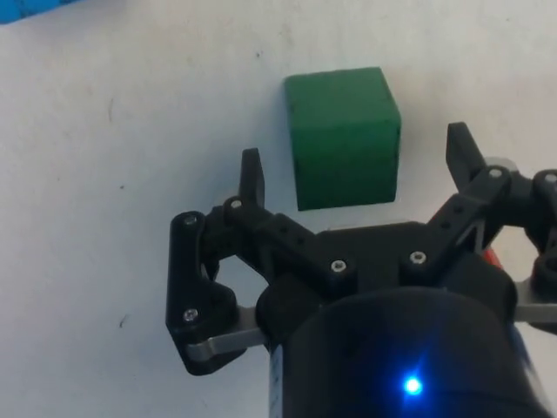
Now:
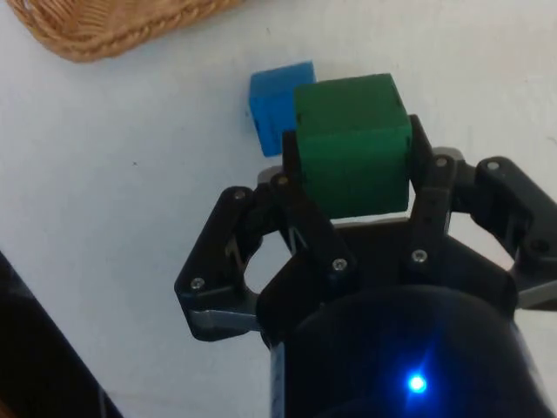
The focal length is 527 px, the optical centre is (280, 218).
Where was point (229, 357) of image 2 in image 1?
[104, 377]
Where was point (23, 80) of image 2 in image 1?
out of view
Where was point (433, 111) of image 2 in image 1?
out of view
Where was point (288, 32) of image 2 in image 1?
out of view
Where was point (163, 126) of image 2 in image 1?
out of view
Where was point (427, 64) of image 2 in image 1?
out of view
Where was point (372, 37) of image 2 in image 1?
out of view
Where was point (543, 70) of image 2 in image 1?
out of view
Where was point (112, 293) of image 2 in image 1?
out of view
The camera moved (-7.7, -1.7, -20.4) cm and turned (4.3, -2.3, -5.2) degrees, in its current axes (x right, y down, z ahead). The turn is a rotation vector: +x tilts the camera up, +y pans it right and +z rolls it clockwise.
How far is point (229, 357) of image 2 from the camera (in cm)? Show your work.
Same point in image 1: (104, 377)
Lens distortion: small
Without the rotation = (104, 377) rotated by (-4.3, 2.3, 5.2) degrees = (108, 403)
Shift in x = 108 - 229 = -121 px
Pixels from centre = 108 - 280 = -172 px
Depth = (focal length * move right - pixels from centre * move ahead) / shift = (527 * (-7.7) - (-172) * (-20.4)) / (-121) = (-4057.9 - 3508.8) / (-121) = -7566.7 / (-121) = 62.5 cm
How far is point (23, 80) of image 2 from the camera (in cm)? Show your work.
Same point in image 1: out of view, so can't triangulate
Depth by eye ~ 43.0 cm
